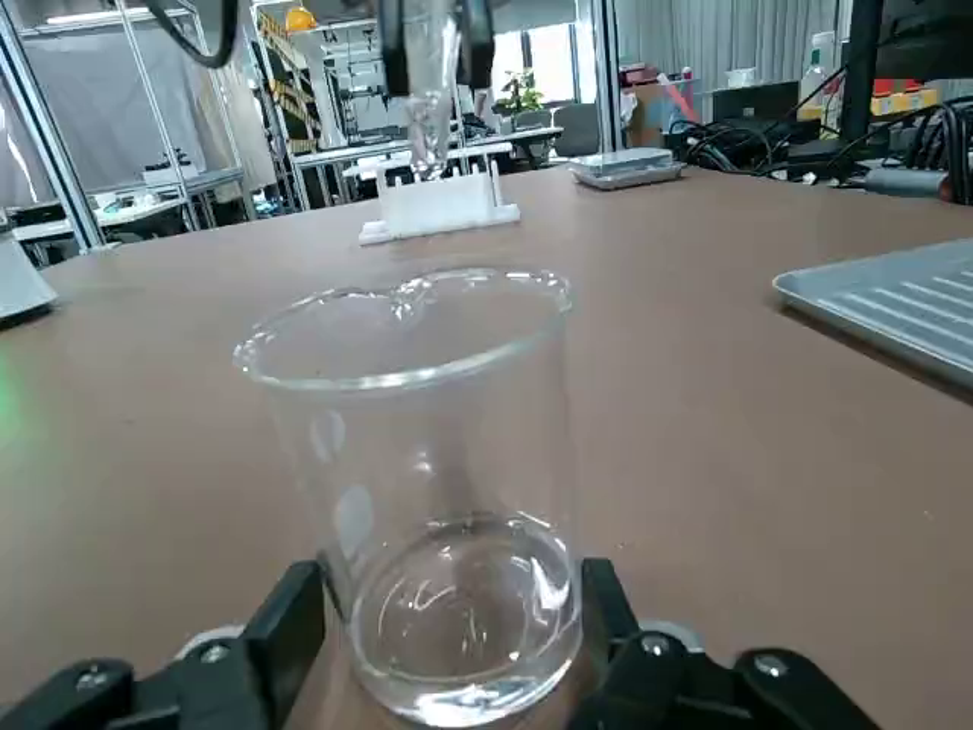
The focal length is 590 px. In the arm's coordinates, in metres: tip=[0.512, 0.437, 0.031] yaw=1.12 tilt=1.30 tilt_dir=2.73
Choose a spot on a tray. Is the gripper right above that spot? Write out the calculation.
Tray: at (906, 303)
Spot straight below the gripper: (472, 651)
Offset right in the image ≈ 0.250 m
Offset up in the image ≈ 0.205 m
Image right, in the arm's axes = (cos(yaw), sin(yaw)) = (cos(1.12), sin(1.12)) = (0.436, 0.900)
Image up, in the arm's axes = (-sin(yaw), cos(yaw)) = (-0.900, 0.436)
Move = offset right × image right + offset up × image up = 0.250 × (0.436, 0.900) + 0.205 × (-0.900, 0.436) = (-0.075, 0.314) m
Target = tip + move = (0.512, 0.437) + (-0.075, 0.314) = (0.437, 0.751) m
Length of the move = √((-0.075)² + 0.314²) = 0.323 m
Lined up (within 0.02 m)? 0.323 ≥ 0.02, so no
